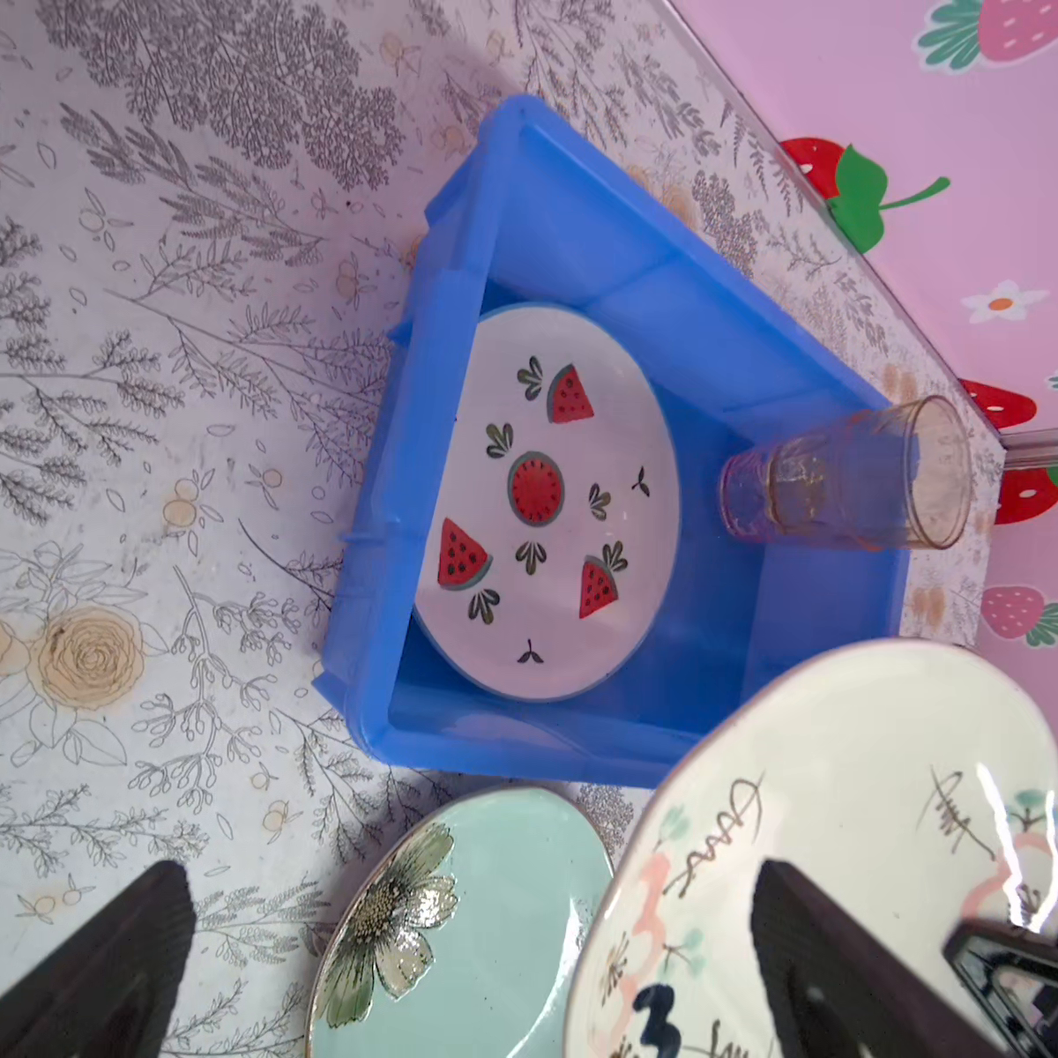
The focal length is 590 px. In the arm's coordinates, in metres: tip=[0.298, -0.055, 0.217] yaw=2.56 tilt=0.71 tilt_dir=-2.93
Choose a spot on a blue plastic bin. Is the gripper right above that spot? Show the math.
Blue plastic bin: pixel (544, 226)
Going straight down, the gripper lands at: (233, 682)
Gap right in the picture ≈ 0.126 m
Gap up in the picture ≈ 0.203 m
Picture right, in the arm's axes = (cos(yaw), sin(yaw)) = (cos(2.56), sin(2.56)) = (-0.836, 0.549)
Picture up, in the arm's axes = (-sin(yaw), cos(yaw)) = (-0.549, -0.836)
Move = gap right × picture right + gap up × picture up = 0.126 × (-0.836, 0.549) + 0.203 × (-0.549, -0.836) = (-0.217, -0.101) m
Goal = tip + move = (0.298, -0.055) + (-0.217, -0.101) = (0.081, -0.156) m
Distance to move = √((-0.217)² + (-0.101)²) = 0.239 m
Lined up (within 0.02 m)? 0.239 ≥ 0.02, so no
